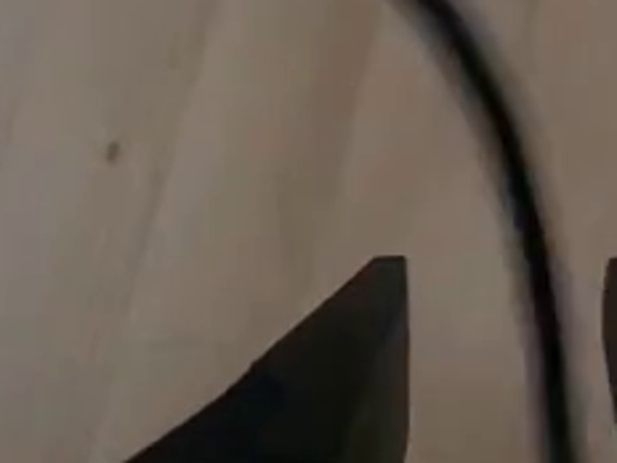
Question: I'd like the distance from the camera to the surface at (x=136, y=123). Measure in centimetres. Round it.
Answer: ~23 centimetres

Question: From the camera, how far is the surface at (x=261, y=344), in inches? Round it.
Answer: ~9 inches

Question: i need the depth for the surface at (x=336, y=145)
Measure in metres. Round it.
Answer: ~0.23 metres

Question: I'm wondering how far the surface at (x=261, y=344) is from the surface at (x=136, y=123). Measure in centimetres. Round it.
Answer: ~7 centimetres

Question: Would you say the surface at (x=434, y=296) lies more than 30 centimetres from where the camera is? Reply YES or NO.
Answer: NO

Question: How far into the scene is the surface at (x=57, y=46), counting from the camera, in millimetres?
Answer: ~241 millimetres

